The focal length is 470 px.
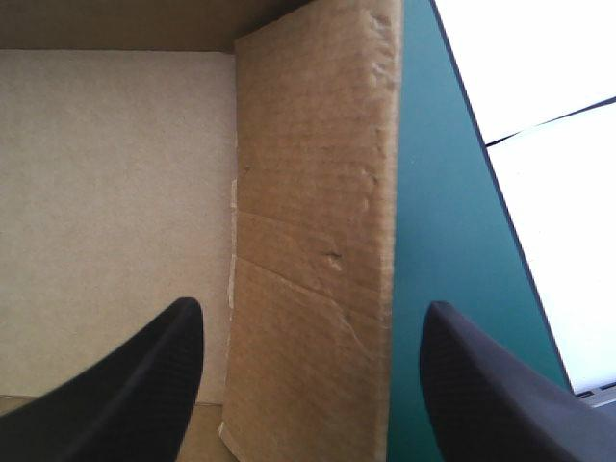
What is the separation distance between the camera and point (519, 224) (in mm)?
248

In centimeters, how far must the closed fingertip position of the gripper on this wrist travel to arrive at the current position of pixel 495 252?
14.8

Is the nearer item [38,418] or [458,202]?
[38,418]

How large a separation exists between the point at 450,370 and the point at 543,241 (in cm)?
17.6

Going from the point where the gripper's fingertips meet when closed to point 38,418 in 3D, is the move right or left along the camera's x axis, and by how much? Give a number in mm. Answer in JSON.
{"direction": "left", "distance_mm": 40}

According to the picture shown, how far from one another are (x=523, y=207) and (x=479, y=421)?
0.186 meters

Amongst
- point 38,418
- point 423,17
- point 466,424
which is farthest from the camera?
point 423,17

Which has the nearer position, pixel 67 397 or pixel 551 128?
pixel 67 397

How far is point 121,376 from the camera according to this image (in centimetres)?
8.2

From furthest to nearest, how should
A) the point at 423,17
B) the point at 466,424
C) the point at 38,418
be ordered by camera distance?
1. the point at 423,17
2. the point at 466,424
3. the point at 38,418

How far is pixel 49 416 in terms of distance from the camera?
6.9 centimetres

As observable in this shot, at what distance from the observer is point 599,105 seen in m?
0.243

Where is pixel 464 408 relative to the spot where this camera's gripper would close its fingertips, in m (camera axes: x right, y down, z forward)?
(0.029, 0.007, -0.029)

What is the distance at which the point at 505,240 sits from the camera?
23.9 centimetres

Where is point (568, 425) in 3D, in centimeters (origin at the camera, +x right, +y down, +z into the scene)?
(3.8, 3.1, 6.9)

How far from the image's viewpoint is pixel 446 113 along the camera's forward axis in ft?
0.772

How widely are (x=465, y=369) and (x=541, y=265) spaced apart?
7.13 inches

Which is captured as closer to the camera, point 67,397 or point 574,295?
point 67,397

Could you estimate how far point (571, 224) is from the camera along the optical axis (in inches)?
9.71

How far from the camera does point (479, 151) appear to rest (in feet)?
0.781

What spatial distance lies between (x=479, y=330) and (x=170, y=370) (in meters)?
0.065

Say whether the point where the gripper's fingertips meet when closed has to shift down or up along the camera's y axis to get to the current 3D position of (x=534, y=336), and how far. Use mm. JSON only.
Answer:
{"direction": "down", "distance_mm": 31}

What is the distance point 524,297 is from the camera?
23.9 centimetres

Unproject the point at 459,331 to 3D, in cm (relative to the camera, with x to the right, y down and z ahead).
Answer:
(3.2, 2.6, 10.1)

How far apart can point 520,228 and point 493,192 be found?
27 millimetres

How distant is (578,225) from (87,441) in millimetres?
250

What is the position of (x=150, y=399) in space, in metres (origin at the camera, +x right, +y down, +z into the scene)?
(-0.028, 0.035, 0.087)
